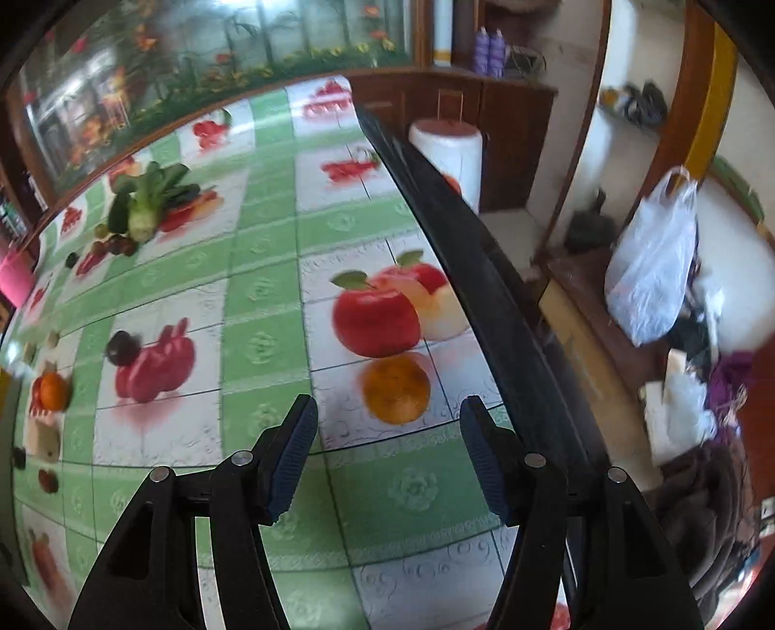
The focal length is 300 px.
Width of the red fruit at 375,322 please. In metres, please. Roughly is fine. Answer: Somewhere near 0.05 m.
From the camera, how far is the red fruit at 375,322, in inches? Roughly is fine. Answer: Estimated at 7 in.
